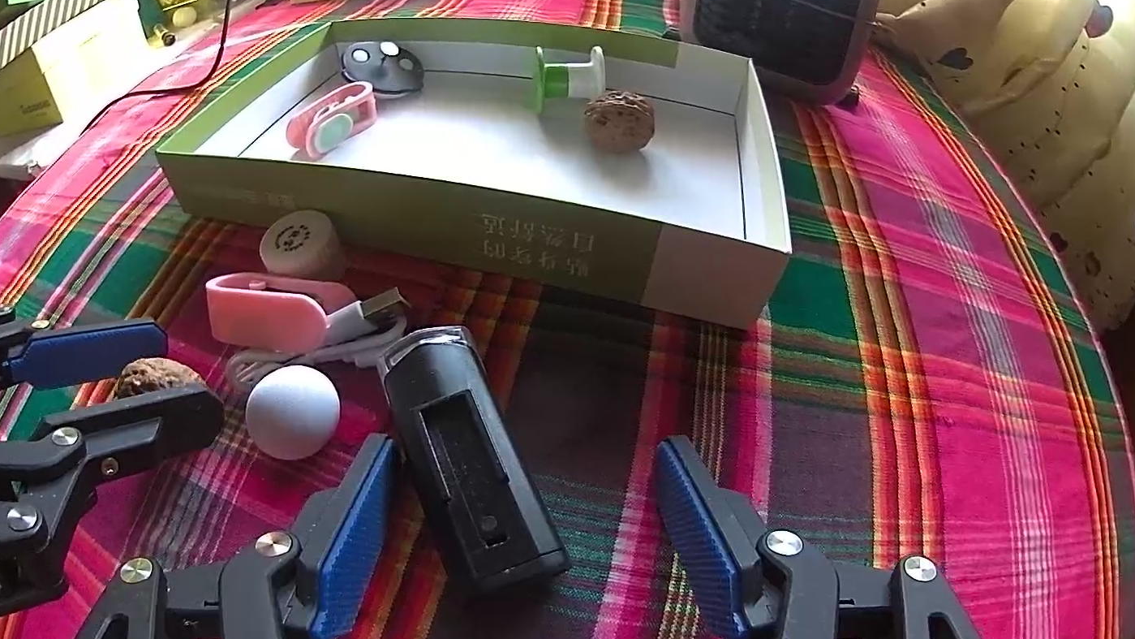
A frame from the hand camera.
(1) Does the black case at x=474, y=489 have a width larger than 0.01 m? Write 1 for yes and 0 for no.
Solution: 1
(2) So which is further, the black case at x=474, y=489 or the box at x=444, y=203?
Solution: The box
